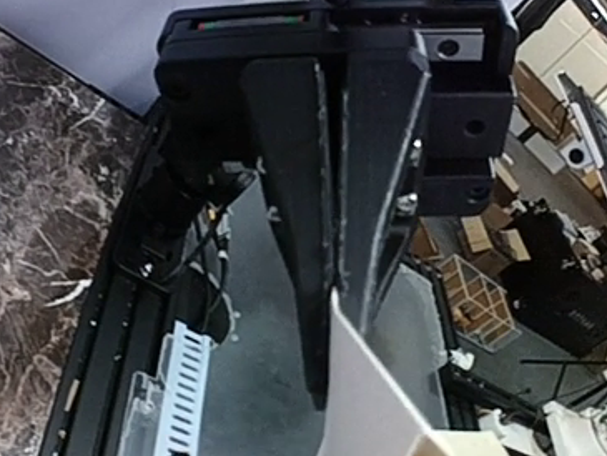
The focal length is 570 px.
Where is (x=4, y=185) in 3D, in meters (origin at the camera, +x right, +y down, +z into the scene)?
(-0.273, -0.034, 0.471)

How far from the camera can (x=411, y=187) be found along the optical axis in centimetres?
16.1

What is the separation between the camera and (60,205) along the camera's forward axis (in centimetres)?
50.8

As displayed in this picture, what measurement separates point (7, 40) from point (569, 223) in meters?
3.641

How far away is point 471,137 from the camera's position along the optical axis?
0.564ft

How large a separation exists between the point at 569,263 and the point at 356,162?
349.9 centimetres

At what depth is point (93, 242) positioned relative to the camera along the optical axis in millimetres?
513

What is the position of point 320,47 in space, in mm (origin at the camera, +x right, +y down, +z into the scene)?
(5, -46, 142)

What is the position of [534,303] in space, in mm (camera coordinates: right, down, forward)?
(1438, 490, 3354)

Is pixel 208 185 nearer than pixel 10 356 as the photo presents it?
No

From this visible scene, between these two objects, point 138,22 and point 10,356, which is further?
point 138,22

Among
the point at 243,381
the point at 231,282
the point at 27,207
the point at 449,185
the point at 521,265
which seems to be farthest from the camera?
the point at 521,265

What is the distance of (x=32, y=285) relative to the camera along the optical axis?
43.4cm

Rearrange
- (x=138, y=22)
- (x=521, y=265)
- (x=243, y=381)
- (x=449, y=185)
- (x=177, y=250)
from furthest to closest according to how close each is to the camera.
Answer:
(x=521, y=265) → (x=138, y=22) → (x=177, y=250) → (x=243, y=381) → (x=449, y=185)

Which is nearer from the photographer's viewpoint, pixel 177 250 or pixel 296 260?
pixel 296 260

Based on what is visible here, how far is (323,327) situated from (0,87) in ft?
1.835

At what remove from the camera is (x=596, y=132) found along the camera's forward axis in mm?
587

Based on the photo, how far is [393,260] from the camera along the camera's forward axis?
0.510 ft

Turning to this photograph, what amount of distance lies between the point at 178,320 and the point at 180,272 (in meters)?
0.050

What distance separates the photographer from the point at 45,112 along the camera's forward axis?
56.8 centimetres

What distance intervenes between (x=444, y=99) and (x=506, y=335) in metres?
2.911

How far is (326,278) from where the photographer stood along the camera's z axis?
119 millimetres

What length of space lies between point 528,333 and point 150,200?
330.2 cm
